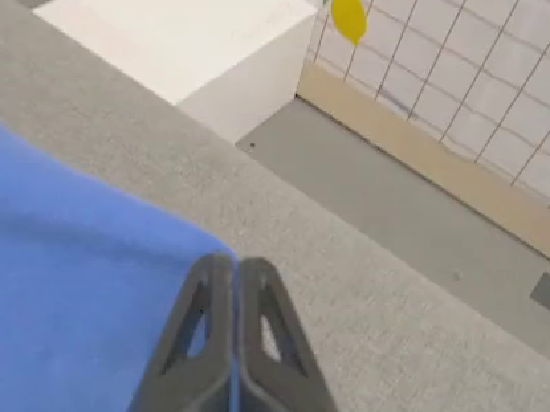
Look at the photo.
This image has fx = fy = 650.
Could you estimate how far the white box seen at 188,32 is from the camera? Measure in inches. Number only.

29.3

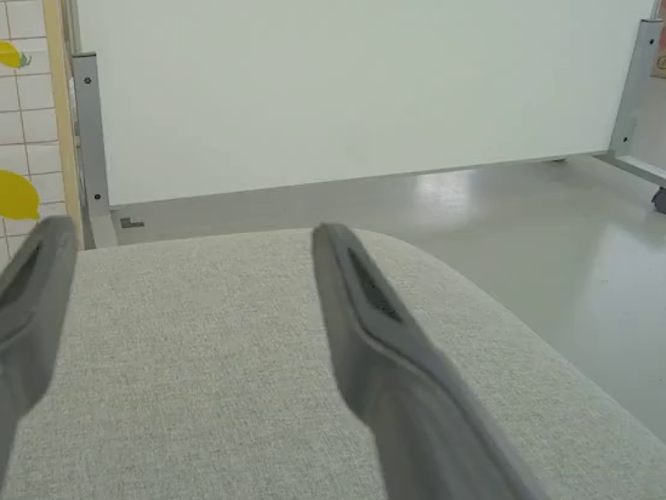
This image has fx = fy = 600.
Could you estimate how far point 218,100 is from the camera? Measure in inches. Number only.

40.7

